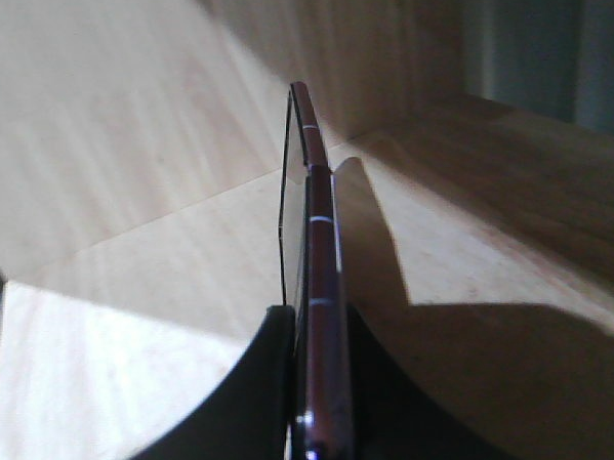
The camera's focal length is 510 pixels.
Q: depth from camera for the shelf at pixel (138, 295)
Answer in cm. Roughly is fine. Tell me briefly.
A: 25 centimetres or so.
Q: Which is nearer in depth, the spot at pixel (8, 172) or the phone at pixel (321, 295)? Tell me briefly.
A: Closer: the phone at pixel (321, 295)
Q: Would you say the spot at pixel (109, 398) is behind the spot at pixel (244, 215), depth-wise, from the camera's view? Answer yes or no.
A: no
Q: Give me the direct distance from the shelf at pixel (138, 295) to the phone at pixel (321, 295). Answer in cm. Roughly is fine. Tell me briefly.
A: Just about 18 centimetres.
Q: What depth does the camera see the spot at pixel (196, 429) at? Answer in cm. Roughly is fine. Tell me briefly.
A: 7 centimetres.
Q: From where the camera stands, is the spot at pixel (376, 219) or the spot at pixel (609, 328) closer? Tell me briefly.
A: The spot at pixel (609, 328) is nearer.
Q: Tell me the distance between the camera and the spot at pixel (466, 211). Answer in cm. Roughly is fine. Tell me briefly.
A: The depth is 25 centimetres.
